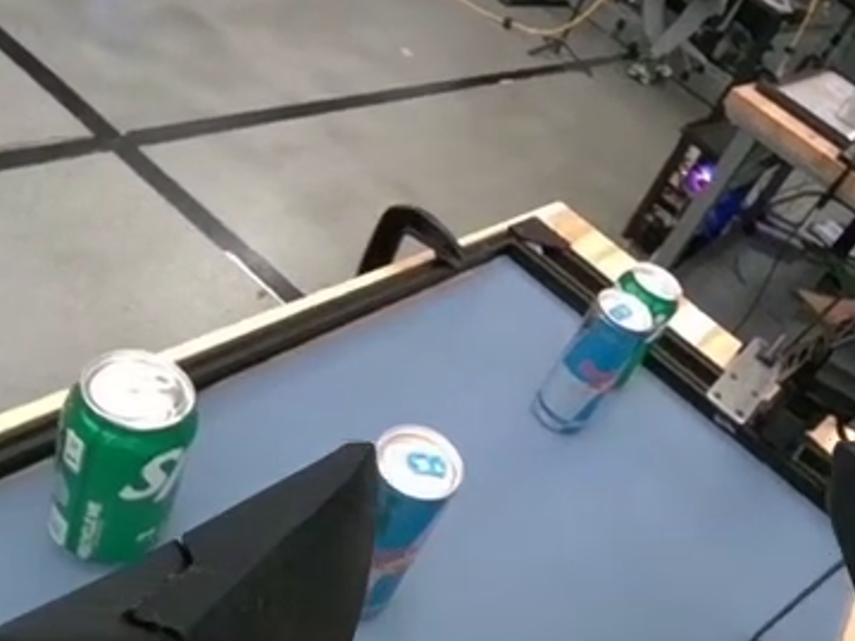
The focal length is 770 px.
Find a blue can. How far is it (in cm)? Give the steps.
Position in the image: (613, 334)
Endpoints: (552, 430), (636, 297)
Apparent span = sqrt((636 - 552)**2 + (430 - 297)**2) = 157 px
True span ~ 14.4 cm
Depth = focal length * true span / apparent span = 770 * 14.4 / 157 = 70.6 cm
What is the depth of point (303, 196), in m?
2.123
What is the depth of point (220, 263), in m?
1.813
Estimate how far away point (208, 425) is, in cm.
54.7
